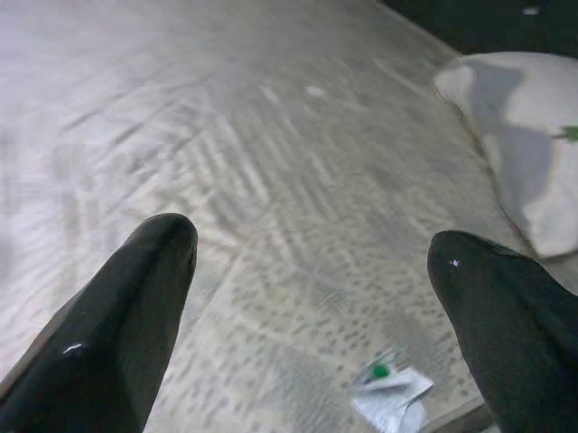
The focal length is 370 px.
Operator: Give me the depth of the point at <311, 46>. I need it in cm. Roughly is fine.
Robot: About 101 cm
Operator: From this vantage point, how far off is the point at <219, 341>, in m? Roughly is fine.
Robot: About 0.41 m
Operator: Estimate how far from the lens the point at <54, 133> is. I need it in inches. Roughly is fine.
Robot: About 24 in
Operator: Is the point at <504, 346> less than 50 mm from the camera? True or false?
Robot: False
